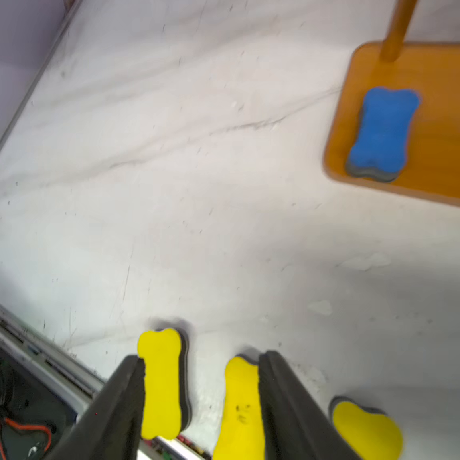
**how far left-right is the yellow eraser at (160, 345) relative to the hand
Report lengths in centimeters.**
left: 3.4 centimeters

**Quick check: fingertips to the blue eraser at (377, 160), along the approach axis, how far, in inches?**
5.4 inches

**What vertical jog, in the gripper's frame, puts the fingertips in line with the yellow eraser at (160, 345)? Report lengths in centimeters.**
down: 10.3 centimeters

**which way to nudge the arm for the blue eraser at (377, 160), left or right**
right

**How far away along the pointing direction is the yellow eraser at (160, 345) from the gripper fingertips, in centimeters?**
9.2 centimeters

